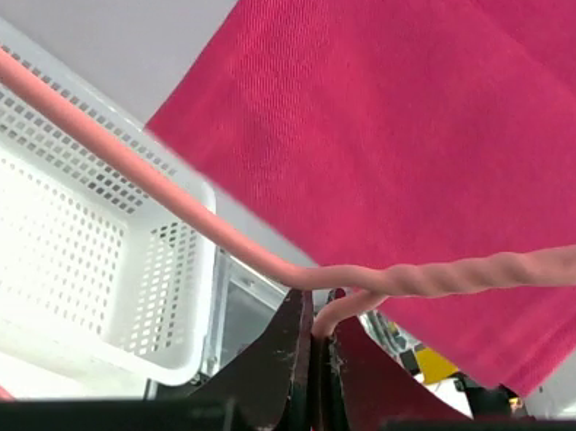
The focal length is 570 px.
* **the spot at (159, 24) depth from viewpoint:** 56 cm.
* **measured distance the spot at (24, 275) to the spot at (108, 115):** 18 cm.
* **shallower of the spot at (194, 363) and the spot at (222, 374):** The spot at (222, 374).
